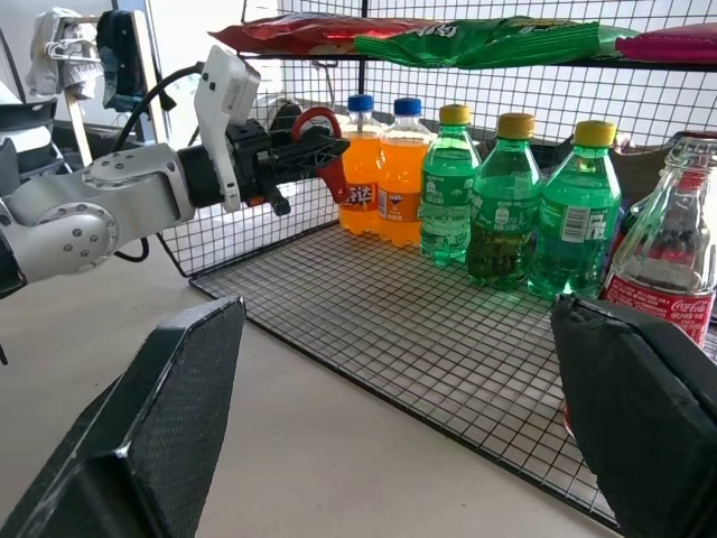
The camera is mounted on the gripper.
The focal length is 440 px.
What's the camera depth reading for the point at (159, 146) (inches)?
12.9in.
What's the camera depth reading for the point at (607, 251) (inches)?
14.0in.
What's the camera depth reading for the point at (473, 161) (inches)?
16.5in.
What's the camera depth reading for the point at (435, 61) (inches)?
10.0in.
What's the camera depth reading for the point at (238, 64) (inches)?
11.6in.
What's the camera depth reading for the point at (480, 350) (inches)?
13.2in.
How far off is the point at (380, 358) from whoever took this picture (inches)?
12.9in.
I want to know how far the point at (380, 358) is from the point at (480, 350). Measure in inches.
3.0in.
